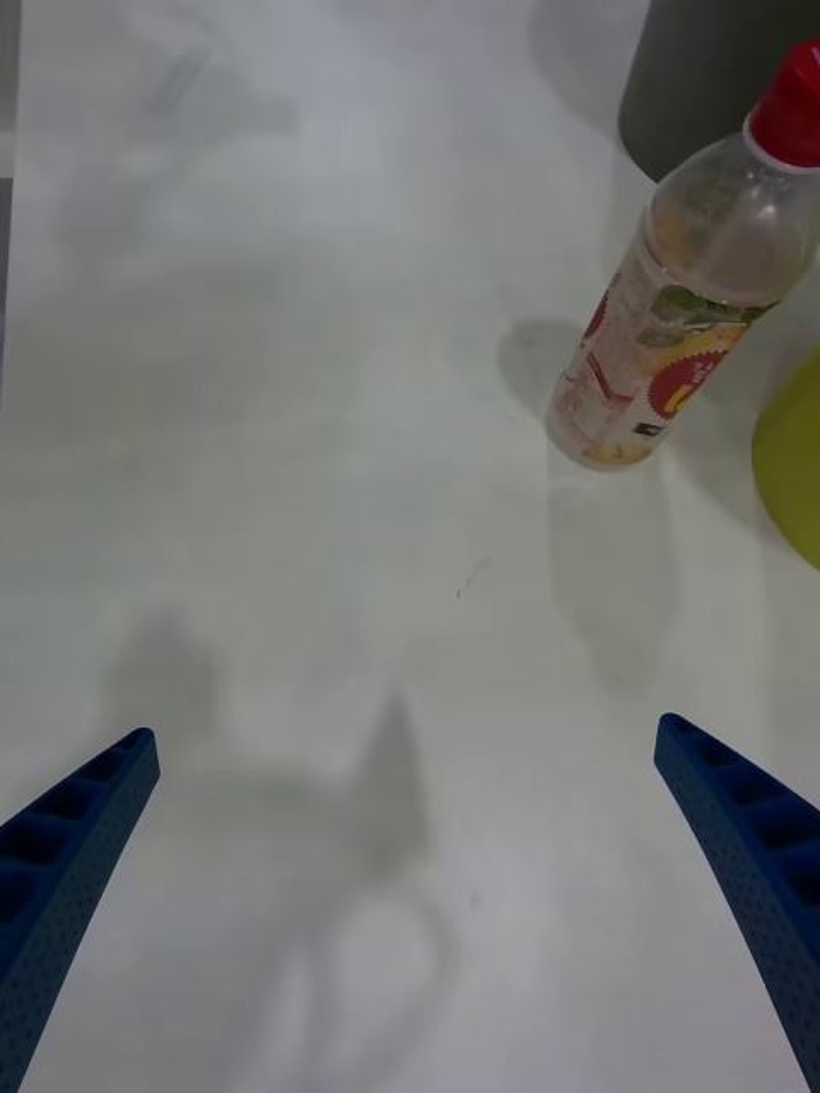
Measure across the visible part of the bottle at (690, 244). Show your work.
Real size ≈ 6.3 cm
Edge pixels: (646, 206), (768, 311)
Size in pixels = sqrt((768 - 646)^2 + (311 - 206)^2) = 161 px
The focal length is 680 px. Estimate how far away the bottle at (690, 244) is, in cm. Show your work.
Distance from the camera = focal length * real size / size in pixels = 680 * 6.3 / 161 = 26.6 cm
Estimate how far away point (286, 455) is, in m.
0.365
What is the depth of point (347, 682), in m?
0.326
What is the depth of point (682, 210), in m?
0.248
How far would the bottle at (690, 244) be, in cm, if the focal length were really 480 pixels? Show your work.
Distance from the camera = focal length * real size / size in pixels = 480 * 6.3 / 161 = 18.8 cm
